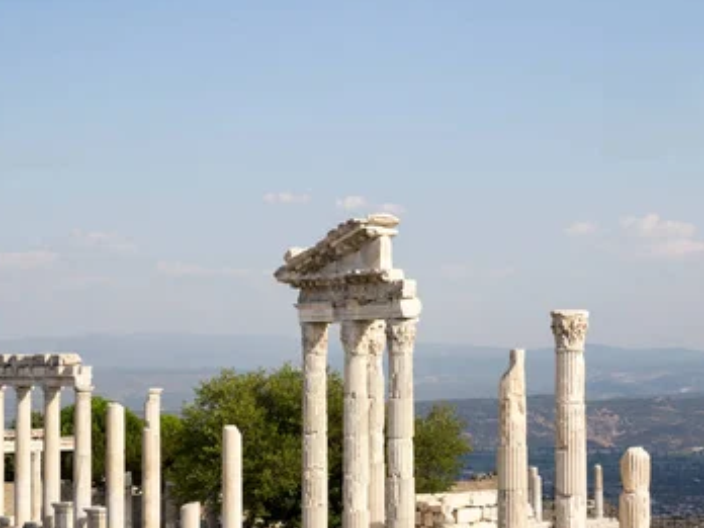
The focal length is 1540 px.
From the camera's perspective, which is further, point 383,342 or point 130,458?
point 130,458

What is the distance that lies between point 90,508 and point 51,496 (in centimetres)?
203

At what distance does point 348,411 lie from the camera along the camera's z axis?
30090mm

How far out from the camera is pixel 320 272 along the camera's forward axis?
30673mm

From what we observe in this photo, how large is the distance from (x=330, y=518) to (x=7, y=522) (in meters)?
9.46

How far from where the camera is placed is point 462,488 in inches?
2043

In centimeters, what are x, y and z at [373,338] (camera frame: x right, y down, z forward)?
(41, 146, 2989)

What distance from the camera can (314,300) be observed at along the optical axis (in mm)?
30907

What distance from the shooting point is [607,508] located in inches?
2326

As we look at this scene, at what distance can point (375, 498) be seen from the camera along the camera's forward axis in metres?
31.0

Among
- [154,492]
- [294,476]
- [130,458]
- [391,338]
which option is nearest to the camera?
[391,338]

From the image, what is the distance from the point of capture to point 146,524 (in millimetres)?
34510

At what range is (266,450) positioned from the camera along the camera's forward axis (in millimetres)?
44752

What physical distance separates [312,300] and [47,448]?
11.9 meters

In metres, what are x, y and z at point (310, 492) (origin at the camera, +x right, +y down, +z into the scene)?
(-0.83, 4.58, 30.70)

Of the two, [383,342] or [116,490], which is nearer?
[383,342]

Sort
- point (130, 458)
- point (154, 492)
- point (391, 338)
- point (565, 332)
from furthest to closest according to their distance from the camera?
point (130, 458), point (154, 492), point (391, 338), point (565, 332)

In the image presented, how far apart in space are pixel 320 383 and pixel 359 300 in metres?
2.34

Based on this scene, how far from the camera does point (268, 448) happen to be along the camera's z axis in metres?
44.8

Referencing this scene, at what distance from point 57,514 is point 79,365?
12.4ft

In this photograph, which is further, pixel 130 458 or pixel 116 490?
pixel 130 458

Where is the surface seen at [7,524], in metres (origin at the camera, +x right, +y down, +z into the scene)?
(-8.77, 6.64, 39.12)

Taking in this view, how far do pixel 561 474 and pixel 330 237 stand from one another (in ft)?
25.8
